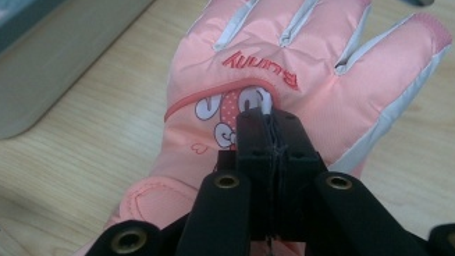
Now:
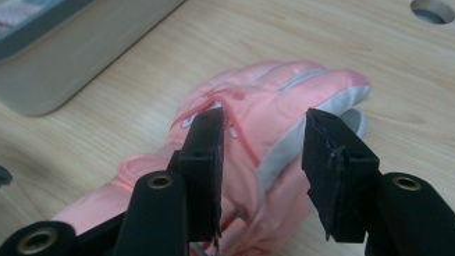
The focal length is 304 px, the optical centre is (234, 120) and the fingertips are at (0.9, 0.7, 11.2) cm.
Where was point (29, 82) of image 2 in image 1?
out of view
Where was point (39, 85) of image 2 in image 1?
[8, 104]
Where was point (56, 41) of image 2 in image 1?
[24, 52]
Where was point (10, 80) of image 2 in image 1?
out of view
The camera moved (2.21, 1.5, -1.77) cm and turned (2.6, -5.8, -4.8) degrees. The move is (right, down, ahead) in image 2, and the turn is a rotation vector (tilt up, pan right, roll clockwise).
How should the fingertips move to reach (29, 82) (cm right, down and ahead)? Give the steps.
Match in image 1: out of view, so can't triangulate
Depth by eye ~ 23.4 cm
Right of the camera = (x - centre x) * depth / focal length = (29 - 234) * 23.4 / 304 = -15.8 cm
Down from the camera = (y - centre y) * depth / focal length = (82 - 120) * 23.4 / 304 = -2.9 cm
Offset = (right, down, depth) - fingertips = (-15.8, -2.9, 23.4) - (0.9, 0.7, 11.2) = (-16.7, -3.6, 12.2) cm
Between the fingers? no
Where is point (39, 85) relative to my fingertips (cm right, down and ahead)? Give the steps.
Match in image 1: (8, 104)
Lens distortion: small
With the camera's turn undone = (8, 104) rotated by (-2.6, 5.8, 4.8) degrees = (54, 102)
Disparity in y = 102 - 85 = 17 px
Pixels from centre = 102 - 120 = -18 px
Depth = (focal length * move down - pixels from centre * move ahead) / disparity = (304 * 1.5 - (-18) * (-1.77)) / 17 = (456 - 31.86) / 17 = 424.14 / 17 = 24.9 cm
Right of the camera = (x - centre x) * depth / focal length = (39 - 234) * 24.9 / 304 = -16.0 cm
Down from the camera = (y - centre y) * depth / focal length = (85 - 120) * 24.9 / 304 = -2.9 cm
Offset = (right, down, depth) - fingertips = (-16.0, -2.9, 24.9) - (0.9, 0.7, 11.2) = (-16.9, -3.6, 13.7) cm
Between the fingers? no
